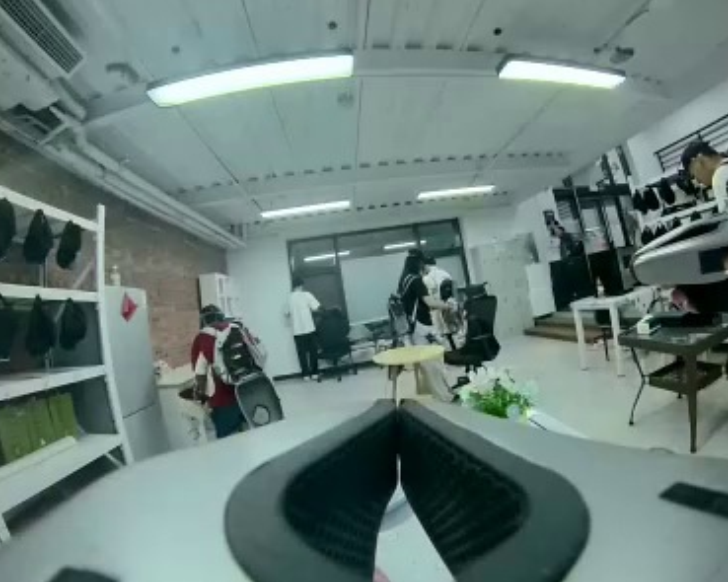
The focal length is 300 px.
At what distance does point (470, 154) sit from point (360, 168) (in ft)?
4.989

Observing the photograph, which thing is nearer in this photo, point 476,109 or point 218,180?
point 476,109

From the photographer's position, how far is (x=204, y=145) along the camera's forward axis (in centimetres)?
260.8

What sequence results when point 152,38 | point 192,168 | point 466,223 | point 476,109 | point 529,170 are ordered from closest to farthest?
1. point 152,38
2. point 476,109
3. point 192,168
4. point 529,170
5. point 466,223

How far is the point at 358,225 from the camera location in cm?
521.7

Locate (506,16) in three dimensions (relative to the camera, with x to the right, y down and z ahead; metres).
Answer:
(0.927, -1.834, 1.377)

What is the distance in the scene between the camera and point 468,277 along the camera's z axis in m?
5.127

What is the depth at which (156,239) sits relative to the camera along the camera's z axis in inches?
126.55

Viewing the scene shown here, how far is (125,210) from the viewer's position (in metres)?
2.634

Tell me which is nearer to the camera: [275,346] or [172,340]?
[172,340]

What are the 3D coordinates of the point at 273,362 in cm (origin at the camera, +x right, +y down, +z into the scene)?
(-159.1, 125.8, 519.9)

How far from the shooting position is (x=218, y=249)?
501.9 cm

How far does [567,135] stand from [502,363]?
327.0 cm

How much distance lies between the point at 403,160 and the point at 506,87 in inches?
64.76

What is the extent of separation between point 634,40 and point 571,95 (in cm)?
89.4

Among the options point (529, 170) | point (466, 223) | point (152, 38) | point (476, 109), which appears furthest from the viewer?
point (466, 223)

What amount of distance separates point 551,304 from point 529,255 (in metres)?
1.032

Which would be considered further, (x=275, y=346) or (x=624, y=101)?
(x=275, y=346)

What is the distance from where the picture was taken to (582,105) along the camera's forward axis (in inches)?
94.12

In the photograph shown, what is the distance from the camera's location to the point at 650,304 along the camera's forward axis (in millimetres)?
2294

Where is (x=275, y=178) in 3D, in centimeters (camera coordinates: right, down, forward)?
(-115.6, -141.3, 360.0)

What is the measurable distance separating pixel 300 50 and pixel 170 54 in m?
0.876

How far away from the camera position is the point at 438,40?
1.630m
